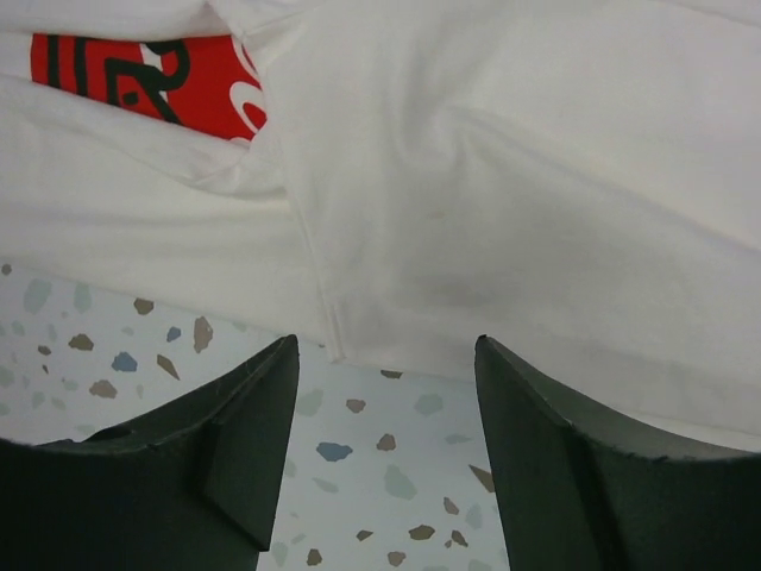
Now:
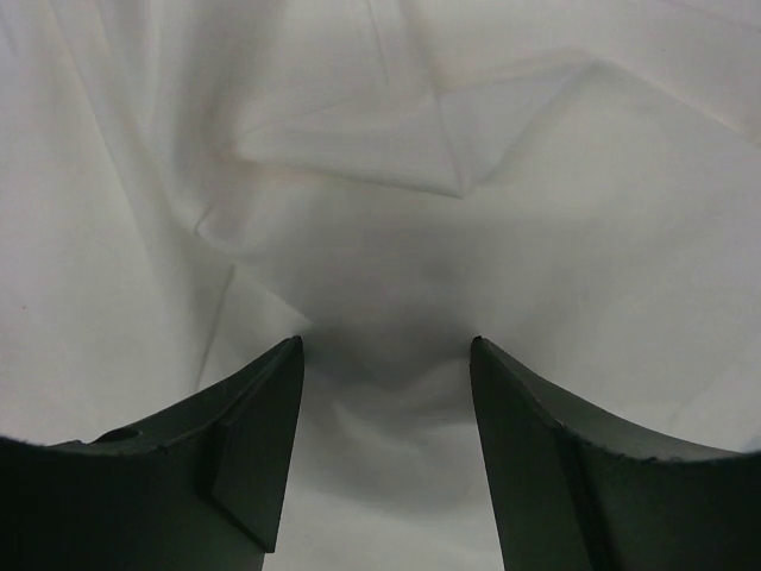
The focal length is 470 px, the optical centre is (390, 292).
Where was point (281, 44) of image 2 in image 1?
out of view
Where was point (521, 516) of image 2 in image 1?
on the gripper
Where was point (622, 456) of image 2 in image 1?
on the gripper
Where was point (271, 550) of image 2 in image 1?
on the gripper
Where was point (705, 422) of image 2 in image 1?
out of view
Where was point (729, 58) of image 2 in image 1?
out of view
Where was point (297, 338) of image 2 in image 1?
on the gripper
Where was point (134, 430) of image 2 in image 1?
on the gripper
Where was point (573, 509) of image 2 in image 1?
on the gripper
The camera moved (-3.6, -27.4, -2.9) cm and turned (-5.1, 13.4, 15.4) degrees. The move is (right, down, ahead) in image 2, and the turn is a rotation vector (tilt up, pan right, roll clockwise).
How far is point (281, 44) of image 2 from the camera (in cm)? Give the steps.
In image 1: out of view, so can't triangulate
Estimated depth ≈ 12.7 cm
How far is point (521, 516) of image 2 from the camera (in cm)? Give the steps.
In image 1: it moves with the camera, so can't triangulate
Estimated depth ≈ 9.3 cm
